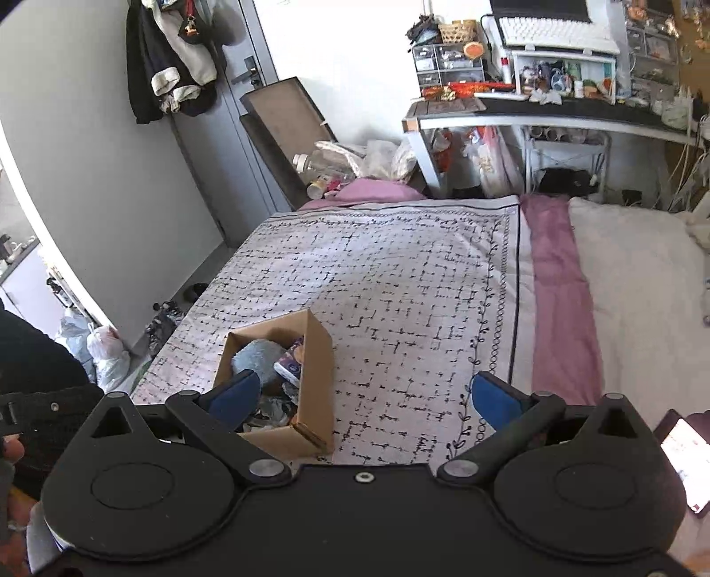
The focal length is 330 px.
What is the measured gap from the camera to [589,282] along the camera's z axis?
0.511m

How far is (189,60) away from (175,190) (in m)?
0.791

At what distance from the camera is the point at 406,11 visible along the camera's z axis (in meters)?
0.849

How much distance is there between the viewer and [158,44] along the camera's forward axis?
93.6 cm

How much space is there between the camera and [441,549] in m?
0.037

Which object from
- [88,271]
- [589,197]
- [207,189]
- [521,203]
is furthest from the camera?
[207,189]

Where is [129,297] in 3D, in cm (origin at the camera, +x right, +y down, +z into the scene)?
(-121.6, 2.9, 140.1)

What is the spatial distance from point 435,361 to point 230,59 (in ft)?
5.037

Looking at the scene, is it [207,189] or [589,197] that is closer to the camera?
[589,197]

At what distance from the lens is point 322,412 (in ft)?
1.380

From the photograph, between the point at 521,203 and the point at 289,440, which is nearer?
the point at 289,440

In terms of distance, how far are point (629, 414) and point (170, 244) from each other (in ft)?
6.486

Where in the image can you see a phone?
(684, 457)

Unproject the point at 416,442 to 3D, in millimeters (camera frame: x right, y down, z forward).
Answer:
(67, 197, 400)

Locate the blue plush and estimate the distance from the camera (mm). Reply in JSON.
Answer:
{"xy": [255, 357], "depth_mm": 467}

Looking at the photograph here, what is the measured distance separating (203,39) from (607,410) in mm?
1731

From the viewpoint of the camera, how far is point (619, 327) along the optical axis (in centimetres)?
43.2

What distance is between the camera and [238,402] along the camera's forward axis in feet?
0.363

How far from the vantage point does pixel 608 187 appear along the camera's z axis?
0.950 meters
